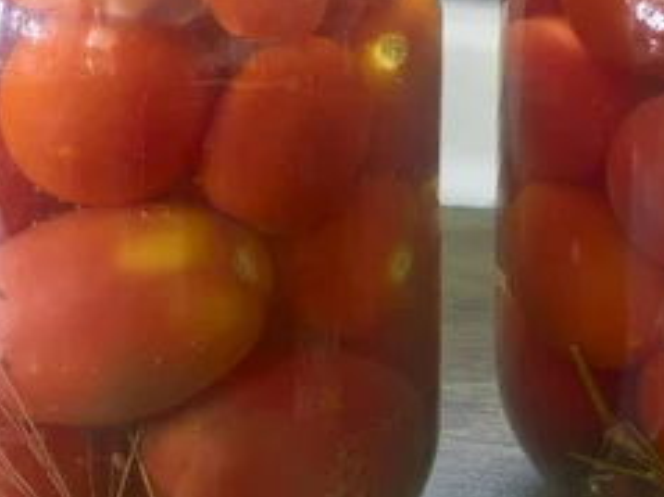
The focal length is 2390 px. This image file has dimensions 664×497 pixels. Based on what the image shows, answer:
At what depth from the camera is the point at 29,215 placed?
697 millimetres

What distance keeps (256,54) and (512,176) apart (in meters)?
0.14

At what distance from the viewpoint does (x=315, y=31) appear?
2.28ft

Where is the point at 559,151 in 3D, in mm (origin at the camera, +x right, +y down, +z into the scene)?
(74, -31, 768)

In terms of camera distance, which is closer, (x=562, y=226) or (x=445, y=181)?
(x=562, y=226)

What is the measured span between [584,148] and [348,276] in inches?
3.7

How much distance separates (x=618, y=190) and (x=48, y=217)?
0.59 ft

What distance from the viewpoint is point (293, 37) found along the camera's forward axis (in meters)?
0.69

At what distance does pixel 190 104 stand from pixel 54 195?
0.16 feet

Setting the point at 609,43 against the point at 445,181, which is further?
the point at 445,181

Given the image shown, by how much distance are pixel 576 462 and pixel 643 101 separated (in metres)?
0.13

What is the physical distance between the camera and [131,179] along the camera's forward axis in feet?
2.24

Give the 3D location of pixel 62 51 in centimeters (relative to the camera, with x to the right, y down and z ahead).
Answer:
(-8, -6, 68)

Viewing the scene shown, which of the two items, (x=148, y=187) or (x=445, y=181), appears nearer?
(x=148, y=187)

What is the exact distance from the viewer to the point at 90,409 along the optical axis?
701mm

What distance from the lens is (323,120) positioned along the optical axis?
27.4 inches

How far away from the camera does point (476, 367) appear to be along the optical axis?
0.98 meters

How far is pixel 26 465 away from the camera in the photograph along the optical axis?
2.34ft

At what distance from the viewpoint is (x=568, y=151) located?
764 millimetres

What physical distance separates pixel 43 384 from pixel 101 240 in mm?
49

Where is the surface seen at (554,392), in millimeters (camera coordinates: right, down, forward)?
(74, 48, 790)
